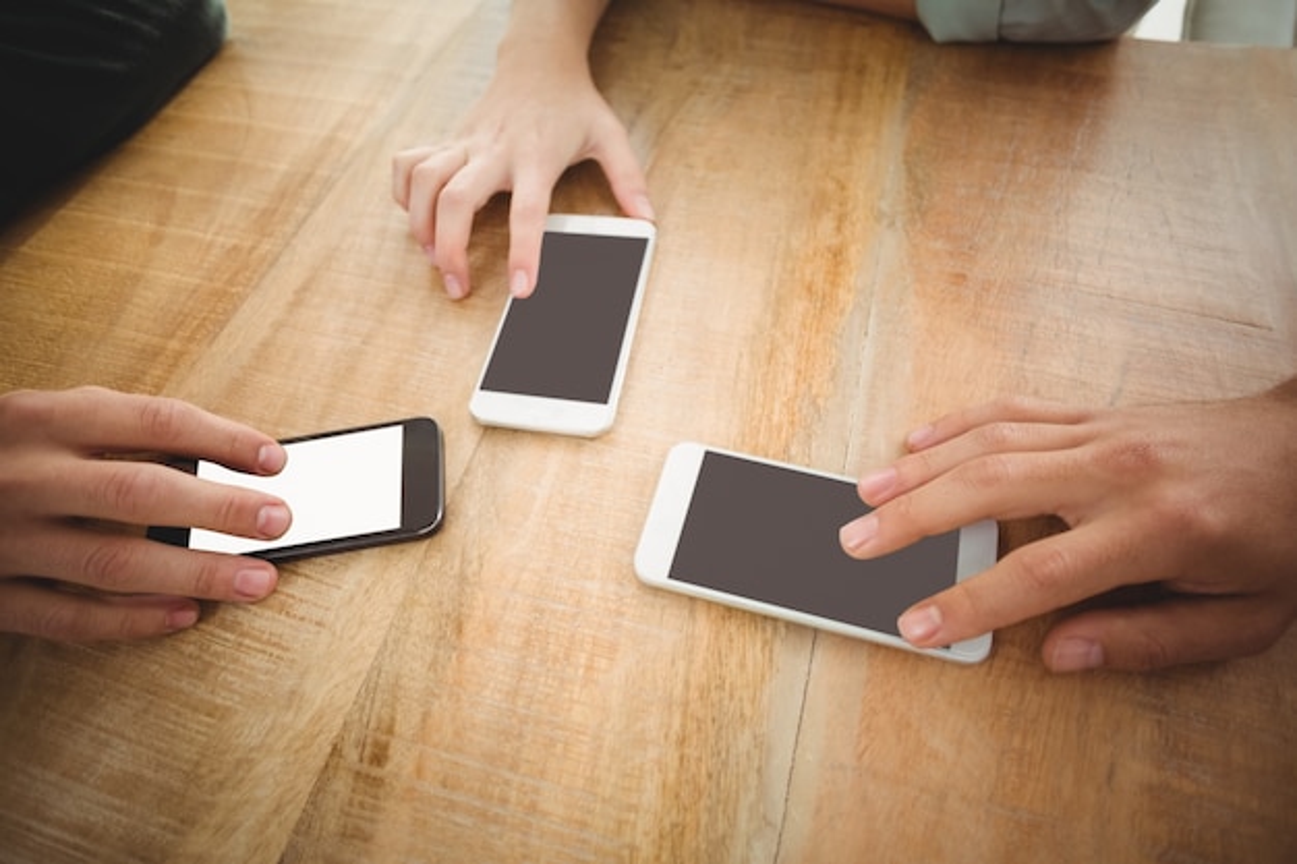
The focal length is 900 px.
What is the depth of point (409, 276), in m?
0.416
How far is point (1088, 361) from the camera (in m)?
0.363
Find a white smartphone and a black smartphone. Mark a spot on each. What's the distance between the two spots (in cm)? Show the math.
White smartphone: at (792, 550), depth: about 33.0 cm
Black smartphone: at (338, 492), depth: about 35.2 cm
Difference across the image: about 17.6 cm
Depth difference = 35.2 - 33.0 = 2.2 cm
Straight-line distance = sqrt(difference across the image^2 + depth difference^2) = sqrt(17.6^2 + 2.2^2) = 17.7 cm
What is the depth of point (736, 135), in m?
0.446
